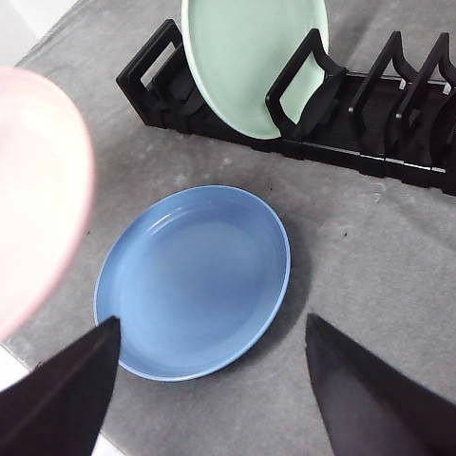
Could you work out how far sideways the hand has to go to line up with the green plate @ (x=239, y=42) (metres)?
0.028 m right
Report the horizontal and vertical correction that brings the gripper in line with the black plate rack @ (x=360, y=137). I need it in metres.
0.134 m right / 0.007 m up
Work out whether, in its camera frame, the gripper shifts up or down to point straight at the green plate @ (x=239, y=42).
up
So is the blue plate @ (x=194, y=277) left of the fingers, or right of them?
left
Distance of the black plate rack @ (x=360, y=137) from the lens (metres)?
0.387 m
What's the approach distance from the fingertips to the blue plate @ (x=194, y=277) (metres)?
0.265 m
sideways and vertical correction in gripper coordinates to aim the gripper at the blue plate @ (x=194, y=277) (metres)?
0.017 m left / 0.124 m down
